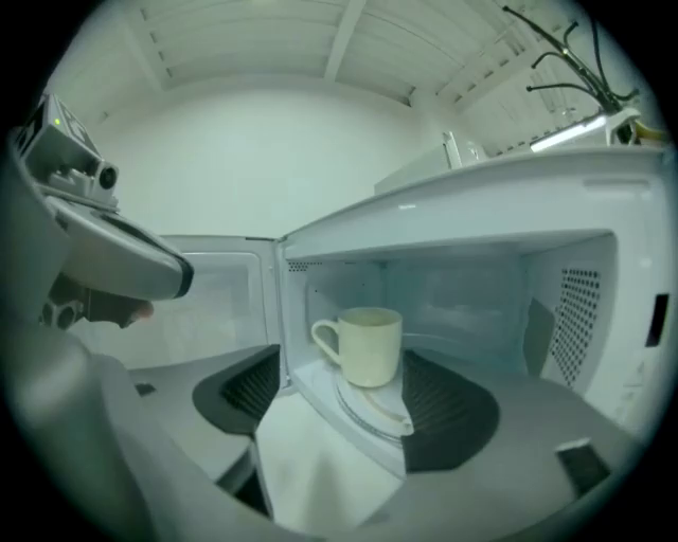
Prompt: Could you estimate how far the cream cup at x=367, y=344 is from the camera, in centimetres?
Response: 17.2 cm.

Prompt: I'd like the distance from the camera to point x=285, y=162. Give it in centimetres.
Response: 85.9 cm.

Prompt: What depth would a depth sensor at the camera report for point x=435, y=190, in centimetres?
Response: 6.8 cm.

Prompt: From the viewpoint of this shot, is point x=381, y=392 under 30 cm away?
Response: Yes.

